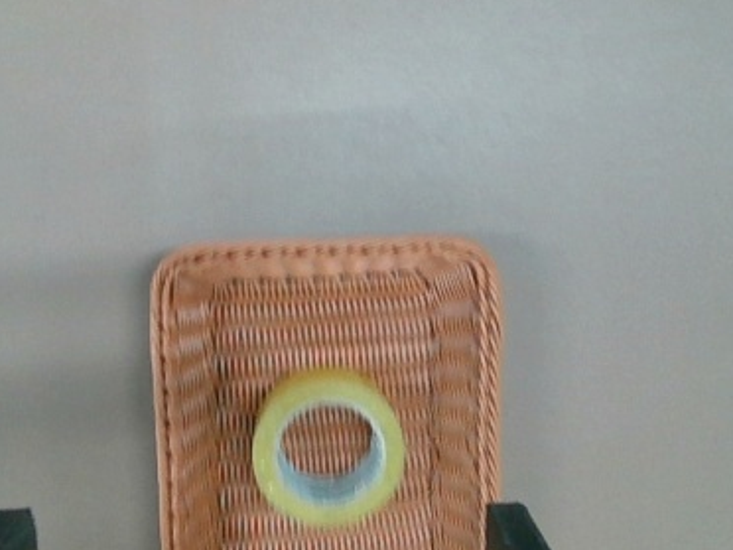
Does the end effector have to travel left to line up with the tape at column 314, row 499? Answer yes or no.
no

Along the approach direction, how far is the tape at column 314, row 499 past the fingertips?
39 centimeters

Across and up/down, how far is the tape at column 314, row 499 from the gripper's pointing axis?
2 centimeters right; 18 centimeters down

